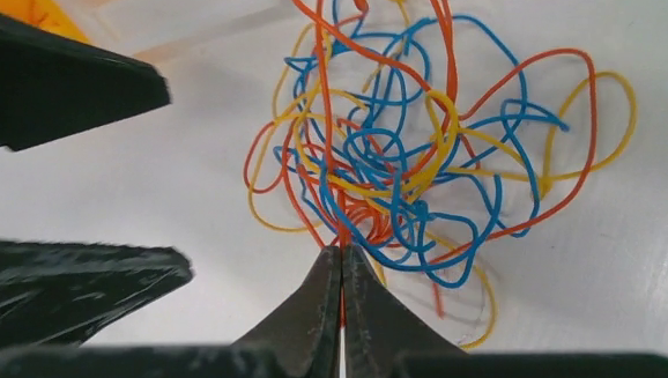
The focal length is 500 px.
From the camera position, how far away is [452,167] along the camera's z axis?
214 millimetres

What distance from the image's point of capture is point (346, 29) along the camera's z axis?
24.4 cm

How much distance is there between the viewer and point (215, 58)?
0.29 m

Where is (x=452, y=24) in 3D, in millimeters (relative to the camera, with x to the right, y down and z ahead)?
(52, -71, 216)

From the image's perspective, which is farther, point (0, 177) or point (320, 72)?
point (0, 177)

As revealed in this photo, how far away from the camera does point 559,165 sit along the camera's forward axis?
192 millimetres

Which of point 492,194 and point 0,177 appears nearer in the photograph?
point 492,194

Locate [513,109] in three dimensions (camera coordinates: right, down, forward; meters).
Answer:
(0.073, -0.033, 0.202)

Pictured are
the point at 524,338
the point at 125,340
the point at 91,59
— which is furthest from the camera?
the point at 125,340

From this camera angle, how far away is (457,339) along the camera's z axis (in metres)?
0.21

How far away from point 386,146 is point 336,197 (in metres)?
0.04

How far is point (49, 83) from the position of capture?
176 mm

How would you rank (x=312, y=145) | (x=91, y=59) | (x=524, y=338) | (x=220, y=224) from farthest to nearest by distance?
(x=220, y=224), (x=312, y=145), (x=524, y=338), (x=91, y=59)

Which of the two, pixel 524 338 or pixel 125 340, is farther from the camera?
pixel 125 340

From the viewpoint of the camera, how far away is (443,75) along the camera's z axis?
8.57 inches

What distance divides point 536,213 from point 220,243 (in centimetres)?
16.9

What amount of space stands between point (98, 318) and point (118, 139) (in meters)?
0.22

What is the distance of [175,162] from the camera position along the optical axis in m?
0.30

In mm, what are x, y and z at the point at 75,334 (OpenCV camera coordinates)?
(-72, 41, 140)

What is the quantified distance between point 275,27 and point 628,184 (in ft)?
0.60

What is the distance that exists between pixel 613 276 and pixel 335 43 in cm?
16.0

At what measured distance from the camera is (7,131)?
185 millimetres

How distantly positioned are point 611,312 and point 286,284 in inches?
5.87
